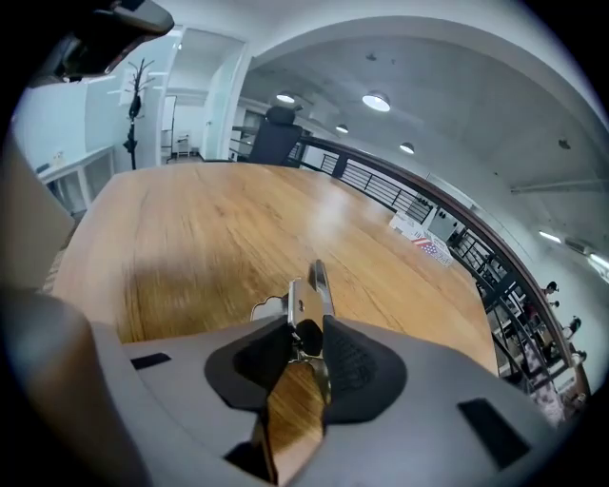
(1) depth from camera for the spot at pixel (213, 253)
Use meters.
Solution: ~0.163 m
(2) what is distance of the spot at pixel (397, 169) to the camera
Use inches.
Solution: ~28.3 in
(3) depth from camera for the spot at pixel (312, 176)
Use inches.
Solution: ~28.4 in
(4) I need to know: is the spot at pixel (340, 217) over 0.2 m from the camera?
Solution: yes
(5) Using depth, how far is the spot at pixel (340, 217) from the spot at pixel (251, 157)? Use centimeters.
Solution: ~132.0 cm
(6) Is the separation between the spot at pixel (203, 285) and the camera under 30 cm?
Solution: yes
